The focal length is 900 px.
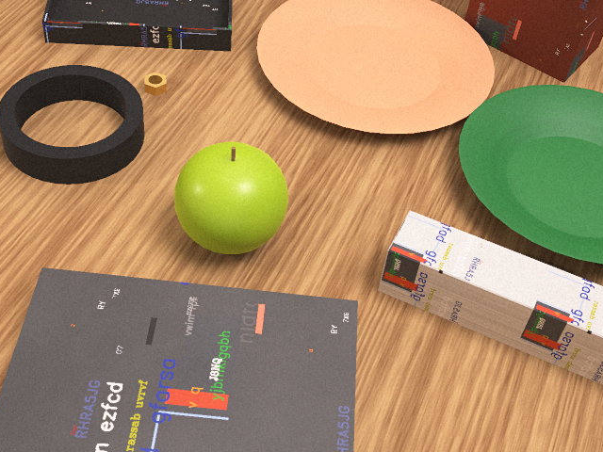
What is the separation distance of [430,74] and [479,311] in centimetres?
24.6

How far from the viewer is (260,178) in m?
0.543

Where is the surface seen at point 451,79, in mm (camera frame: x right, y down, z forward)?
(118, -116, 711)

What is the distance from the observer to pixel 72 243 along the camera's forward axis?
57.6cm

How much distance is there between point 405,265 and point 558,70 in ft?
0.916

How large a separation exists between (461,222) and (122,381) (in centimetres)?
25.9

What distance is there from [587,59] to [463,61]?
117mm

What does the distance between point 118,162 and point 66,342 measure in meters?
0.158

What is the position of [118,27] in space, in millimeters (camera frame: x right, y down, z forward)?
(-142, -154, 701)

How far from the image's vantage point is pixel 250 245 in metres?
0.554

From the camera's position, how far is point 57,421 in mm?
468

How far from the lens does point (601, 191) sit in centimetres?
64.5

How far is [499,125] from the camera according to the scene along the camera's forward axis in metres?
0.670

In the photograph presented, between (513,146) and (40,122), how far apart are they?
346 millimetres

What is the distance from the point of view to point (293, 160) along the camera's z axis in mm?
645

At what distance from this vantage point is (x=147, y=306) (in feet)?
1.712

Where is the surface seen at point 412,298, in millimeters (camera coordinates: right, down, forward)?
(69, 45, 561)

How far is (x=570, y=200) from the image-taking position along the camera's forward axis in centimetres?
63.7
